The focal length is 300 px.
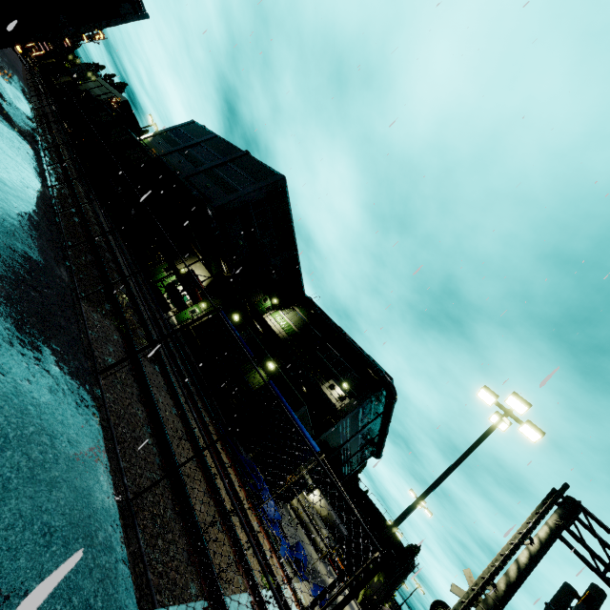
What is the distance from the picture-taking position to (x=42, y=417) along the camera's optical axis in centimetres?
317

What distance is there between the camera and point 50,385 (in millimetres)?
3576

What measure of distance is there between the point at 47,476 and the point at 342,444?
119ft

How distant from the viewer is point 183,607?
3.25 m

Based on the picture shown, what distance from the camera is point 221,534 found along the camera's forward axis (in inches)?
229

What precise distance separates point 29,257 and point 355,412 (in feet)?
99.0

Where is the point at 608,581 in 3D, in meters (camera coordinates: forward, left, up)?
(9.15, -9.11, -8.31)

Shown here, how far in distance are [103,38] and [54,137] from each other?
3183 centimetres

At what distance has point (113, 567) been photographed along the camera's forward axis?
288 cm

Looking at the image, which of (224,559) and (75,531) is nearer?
(75,531)

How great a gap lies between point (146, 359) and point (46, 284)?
3386mm

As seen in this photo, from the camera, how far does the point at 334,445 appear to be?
33656mm

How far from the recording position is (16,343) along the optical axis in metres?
3.50

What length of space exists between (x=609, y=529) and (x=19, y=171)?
19610 mm

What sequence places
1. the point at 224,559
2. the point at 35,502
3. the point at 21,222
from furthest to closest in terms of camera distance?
the point at 21,222, the point at 224,559, the point at 35,502

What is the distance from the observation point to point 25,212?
6.38m

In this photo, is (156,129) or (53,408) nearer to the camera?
(53,408)

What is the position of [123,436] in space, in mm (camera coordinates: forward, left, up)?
(4379, 2607, -1882)

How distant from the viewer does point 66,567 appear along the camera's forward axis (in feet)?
1.98

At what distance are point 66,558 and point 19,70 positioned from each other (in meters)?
35.4

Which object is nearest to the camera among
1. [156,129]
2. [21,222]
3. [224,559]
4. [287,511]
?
[224,559]

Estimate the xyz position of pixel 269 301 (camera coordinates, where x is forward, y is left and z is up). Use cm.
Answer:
(3788, 444, 41)

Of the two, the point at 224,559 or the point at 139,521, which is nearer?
the point at 139,521
